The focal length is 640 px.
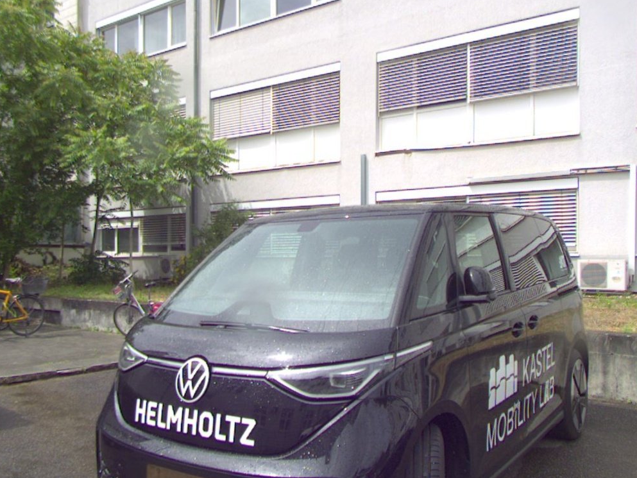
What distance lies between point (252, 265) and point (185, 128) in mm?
11036

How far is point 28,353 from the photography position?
898cm

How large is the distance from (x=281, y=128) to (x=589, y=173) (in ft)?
24.3

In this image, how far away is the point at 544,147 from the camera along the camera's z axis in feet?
42.0

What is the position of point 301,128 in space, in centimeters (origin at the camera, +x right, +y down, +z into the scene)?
(-47, -266, 1619)

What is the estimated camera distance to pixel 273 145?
16653mm

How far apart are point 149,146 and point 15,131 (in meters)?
2.91

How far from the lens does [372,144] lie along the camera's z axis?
1488 centimetres

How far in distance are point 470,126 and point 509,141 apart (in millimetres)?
954

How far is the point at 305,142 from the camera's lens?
16.1 meters

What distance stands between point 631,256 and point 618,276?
533 mm

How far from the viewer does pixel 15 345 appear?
971 centimetres

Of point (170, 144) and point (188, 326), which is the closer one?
point (188, 326)

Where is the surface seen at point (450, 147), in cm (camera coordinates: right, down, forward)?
(274, -184, 1384)

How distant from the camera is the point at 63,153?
547 inches

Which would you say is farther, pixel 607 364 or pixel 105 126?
pixel 105 126

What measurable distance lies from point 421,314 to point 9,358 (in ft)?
24.1

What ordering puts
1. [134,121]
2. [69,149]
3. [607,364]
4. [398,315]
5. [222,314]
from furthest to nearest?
[134,121] → [69,149] → [607,364] → [222,314] → [398,315]

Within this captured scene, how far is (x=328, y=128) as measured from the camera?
15745mm

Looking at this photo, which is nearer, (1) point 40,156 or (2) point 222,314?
(2) point 222,314

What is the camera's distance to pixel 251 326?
10.8 ft

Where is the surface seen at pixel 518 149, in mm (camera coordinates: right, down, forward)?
(3897, -1700, 13064)

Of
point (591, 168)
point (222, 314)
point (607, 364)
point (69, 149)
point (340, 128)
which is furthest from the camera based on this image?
point (340, 128)
